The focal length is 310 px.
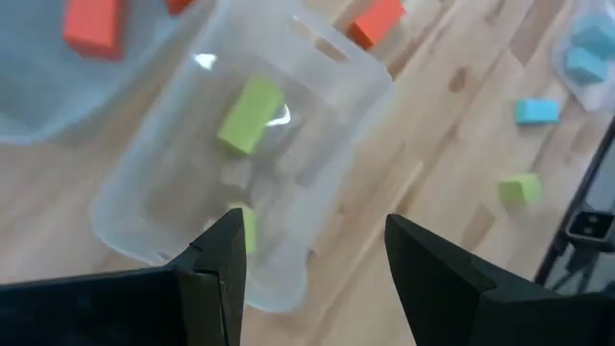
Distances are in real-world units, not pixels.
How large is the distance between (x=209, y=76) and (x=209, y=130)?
4.6 centimetres

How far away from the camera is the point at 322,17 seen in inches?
12.34

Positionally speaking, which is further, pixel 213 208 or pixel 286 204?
pixel 286 204

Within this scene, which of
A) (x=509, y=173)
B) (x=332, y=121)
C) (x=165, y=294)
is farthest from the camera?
(x=509, y=173)

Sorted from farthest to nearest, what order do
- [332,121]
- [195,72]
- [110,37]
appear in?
1. [332,121]
2. [195,72]
3. [110,37]

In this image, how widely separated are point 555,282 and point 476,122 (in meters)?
0.24

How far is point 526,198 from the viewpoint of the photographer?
0.36 m

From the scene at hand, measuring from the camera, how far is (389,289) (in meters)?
0.32

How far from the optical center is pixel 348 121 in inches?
12.23

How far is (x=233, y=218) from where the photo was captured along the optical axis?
92 millimetres

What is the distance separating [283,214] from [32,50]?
0.23m

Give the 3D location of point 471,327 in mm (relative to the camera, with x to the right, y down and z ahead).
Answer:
(32, 30, 61)

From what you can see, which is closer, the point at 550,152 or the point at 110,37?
the point at 110,37

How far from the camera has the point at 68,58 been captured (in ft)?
0.77

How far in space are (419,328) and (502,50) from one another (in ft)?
1.33

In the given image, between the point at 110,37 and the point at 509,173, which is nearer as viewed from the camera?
the point at 110,37

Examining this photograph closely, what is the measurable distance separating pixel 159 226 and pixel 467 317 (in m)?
0.24

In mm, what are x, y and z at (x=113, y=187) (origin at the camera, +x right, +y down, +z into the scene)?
(-151, 9, 237)

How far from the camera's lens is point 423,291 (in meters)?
0.08

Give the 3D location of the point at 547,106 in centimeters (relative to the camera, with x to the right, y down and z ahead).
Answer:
(30.2, -8.8, 39.1)

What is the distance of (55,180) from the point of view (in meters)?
0.23

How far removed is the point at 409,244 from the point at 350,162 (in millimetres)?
224

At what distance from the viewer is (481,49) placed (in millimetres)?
364
